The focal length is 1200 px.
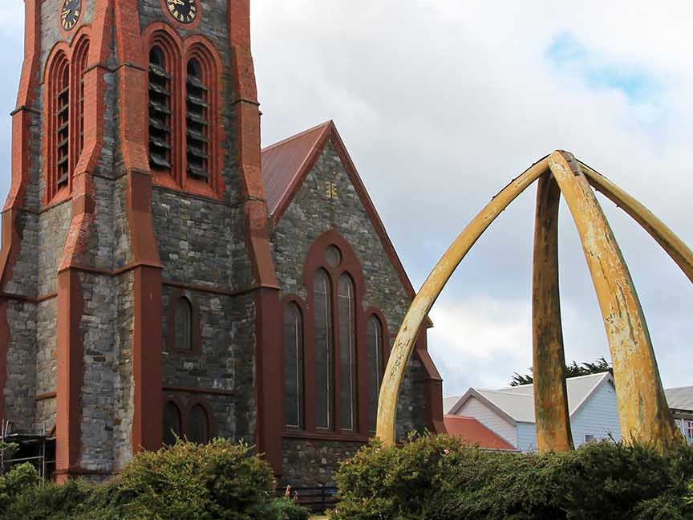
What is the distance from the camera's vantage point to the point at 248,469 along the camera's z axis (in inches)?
836

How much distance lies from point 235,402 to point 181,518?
47.5 ft

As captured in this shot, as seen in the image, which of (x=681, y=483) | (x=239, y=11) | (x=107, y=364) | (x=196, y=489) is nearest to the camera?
(x=681, y=483)

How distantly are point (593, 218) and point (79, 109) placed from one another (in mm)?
21114

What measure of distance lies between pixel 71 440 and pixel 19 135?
1100cm

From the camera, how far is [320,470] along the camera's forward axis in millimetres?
35484

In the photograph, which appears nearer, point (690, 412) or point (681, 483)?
point (681, 483)

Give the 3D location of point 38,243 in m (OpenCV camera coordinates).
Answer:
(-9.30, -0.49, 35.66)

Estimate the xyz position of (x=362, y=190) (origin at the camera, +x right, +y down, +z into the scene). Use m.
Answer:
(0.54, -2.32, 40.02)

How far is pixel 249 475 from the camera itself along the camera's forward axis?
69.5 ft

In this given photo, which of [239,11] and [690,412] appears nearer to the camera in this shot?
[239,11]

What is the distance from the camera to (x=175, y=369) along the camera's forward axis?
33.5m

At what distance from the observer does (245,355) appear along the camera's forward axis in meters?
34.6

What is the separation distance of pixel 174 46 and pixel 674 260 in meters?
20.2

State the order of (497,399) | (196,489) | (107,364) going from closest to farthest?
(196,489) → (107,364) → (497,399)

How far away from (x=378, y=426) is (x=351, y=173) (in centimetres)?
2056

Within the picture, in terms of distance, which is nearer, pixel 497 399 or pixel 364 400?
pixel 364 400

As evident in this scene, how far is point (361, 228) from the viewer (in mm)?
39455

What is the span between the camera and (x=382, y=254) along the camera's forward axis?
131ft

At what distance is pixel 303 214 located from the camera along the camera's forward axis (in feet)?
124

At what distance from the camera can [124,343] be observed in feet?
105

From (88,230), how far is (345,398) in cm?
991

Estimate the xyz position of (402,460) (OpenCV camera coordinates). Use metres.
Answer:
(0.82, 2.97, 18.07)
